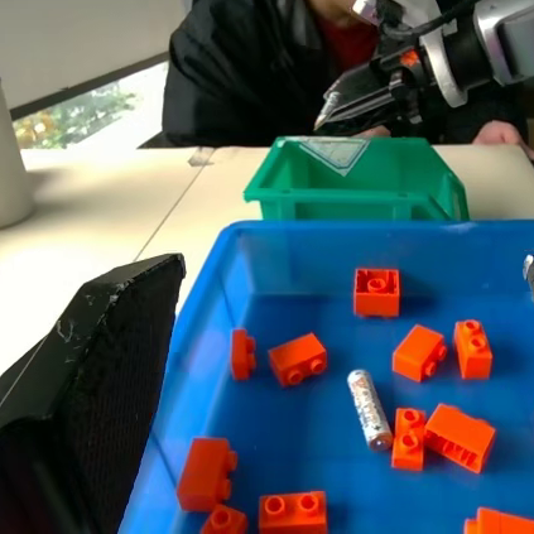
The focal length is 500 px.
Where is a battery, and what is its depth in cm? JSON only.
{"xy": [376, 429], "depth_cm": 24.4}
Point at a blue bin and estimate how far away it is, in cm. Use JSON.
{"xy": [275, 280], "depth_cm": 34.9}
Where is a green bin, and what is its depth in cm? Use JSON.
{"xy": [354, 179], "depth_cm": 44.5}
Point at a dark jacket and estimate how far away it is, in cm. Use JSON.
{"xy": [250, 76], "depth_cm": 73.5}
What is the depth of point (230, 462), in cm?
23.6
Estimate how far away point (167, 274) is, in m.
0.088
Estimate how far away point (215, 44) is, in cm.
71.4
